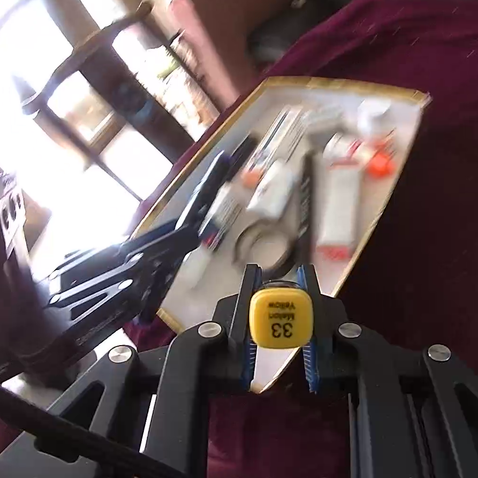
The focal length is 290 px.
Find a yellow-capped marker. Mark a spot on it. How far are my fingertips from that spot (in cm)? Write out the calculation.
Where the fingertips would meet: at (279, 283), depth ≈ 12.9 cm
Yellow-capped marker: at (280, 312), depth ≈ 7.3 cm
Forward = object depth - fingertip depth = 7.3 - 12.9 = -5.6 cm
Right of the fingertips ≈ 0.0 cm
Down from the fingertips ≈ -0.8 cm
Total distance = sqrt(forward^2 + right^2 + down^2) = sqrt((-5.6)^2 + 0.0^2 + (-0.8)^2) = 5.7 cm
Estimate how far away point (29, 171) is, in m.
2.106
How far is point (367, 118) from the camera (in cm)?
26.6
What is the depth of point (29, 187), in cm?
214.8
